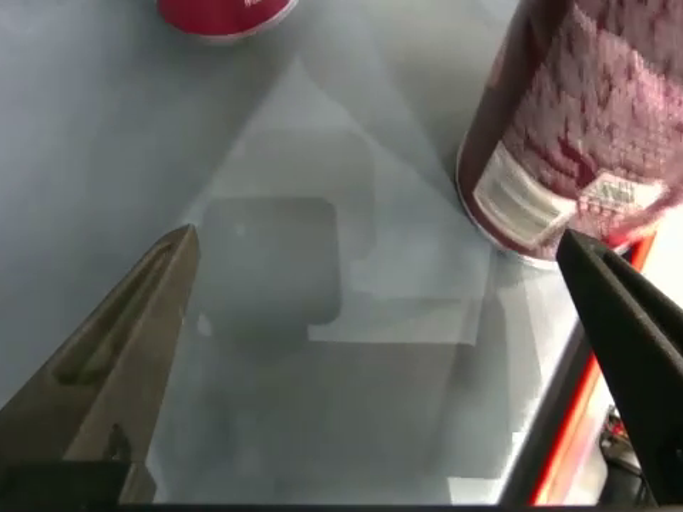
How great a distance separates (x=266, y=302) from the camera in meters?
0.17

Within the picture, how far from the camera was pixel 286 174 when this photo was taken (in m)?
0.18

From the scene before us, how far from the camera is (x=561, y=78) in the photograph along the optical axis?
96mm

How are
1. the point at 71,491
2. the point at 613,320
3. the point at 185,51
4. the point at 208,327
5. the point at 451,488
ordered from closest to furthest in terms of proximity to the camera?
the point at 71,491, the point at 613,320, the point at 451,488, the point at 208,327, the point at 185,51

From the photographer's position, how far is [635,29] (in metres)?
0.08

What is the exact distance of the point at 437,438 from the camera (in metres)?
0.15

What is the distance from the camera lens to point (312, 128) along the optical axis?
0.615 ft

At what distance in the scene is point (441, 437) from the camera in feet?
0.49

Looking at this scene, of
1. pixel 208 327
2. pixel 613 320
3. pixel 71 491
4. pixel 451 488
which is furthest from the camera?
pixel 208 327

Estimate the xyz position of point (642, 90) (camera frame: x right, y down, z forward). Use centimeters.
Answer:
(5.4, -3.0, 8.5)

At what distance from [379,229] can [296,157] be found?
44 millimetres

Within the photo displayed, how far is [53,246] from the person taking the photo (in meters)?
0.18

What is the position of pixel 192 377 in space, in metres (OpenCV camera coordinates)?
(-0.052, 0.043, 0.164)

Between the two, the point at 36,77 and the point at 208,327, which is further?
the point at 36,77

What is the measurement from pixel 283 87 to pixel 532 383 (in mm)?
145

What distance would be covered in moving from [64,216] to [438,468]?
0.17m

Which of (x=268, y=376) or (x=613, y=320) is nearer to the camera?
(x=613, y=320)

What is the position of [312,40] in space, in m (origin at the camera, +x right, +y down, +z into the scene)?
(-0.013, -0.090, 0.198)

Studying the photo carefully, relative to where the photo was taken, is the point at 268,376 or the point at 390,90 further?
the point at 390,90

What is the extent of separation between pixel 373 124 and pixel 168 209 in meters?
0.09

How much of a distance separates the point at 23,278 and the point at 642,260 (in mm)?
225

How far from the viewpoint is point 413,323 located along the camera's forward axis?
0.16 metres
